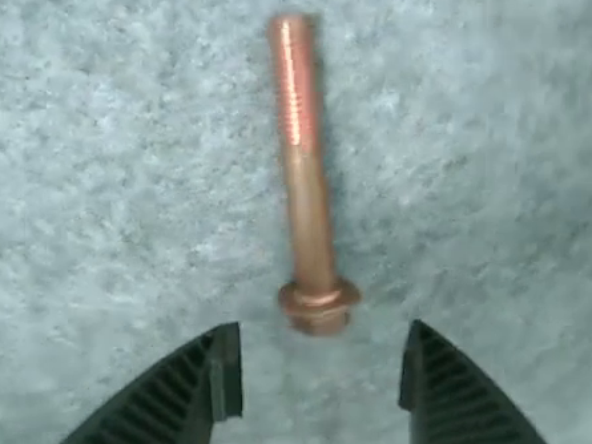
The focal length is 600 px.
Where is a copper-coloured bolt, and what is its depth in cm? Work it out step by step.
Position in the image: (307, 176)
Endpoints: (273, 18), (325, 334)
Apparent size = sqrt((325 - 273)^2 + (334 - 18)^2) = 320 px
True size ≈ 7.7 cm
Distance = focal length * true size / apparent size = 600 * 7.7 / 320 = 14.4 cm
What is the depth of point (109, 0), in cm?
12.7
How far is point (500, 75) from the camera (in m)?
0.138
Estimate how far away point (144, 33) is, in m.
0.131
